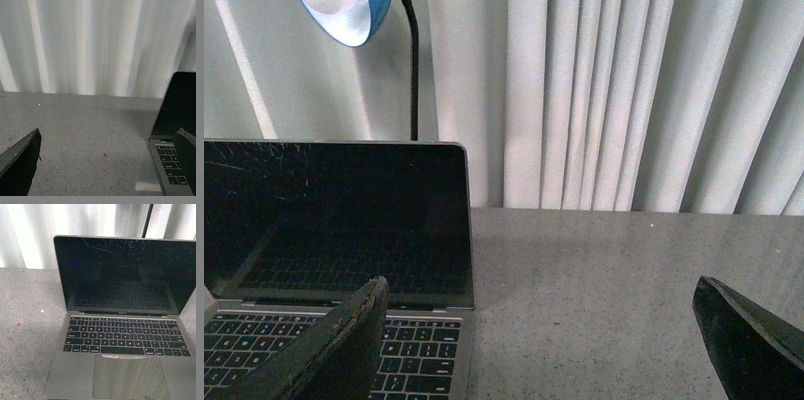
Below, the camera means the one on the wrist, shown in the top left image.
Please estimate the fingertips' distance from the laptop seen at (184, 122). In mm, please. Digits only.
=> 368
